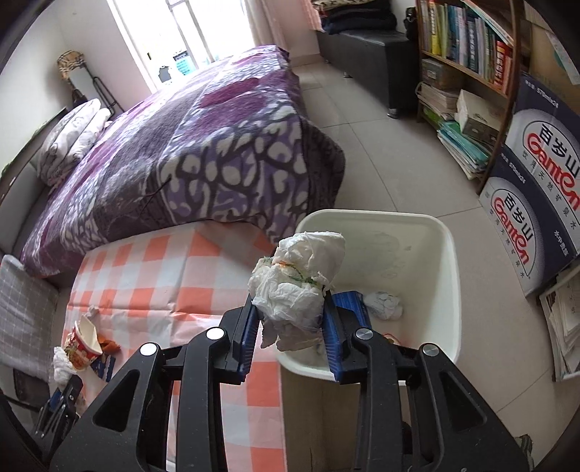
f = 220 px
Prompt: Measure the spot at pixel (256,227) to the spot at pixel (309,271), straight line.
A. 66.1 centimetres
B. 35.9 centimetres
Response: B.

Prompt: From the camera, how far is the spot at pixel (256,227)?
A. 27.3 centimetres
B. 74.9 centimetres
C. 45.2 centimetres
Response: C.

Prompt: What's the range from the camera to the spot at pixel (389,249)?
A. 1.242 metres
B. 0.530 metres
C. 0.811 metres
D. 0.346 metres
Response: D.

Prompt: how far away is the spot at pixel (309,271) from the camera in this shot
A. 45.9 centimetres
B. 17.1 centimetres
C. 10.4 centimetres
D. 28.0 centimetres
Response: C.

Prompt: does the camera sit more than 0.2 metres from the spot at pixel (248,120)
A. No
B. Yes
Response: B.

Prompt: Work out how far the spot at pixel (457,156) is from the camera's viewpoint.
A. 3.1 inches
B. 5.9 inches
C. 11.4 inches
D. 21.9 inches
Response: D.

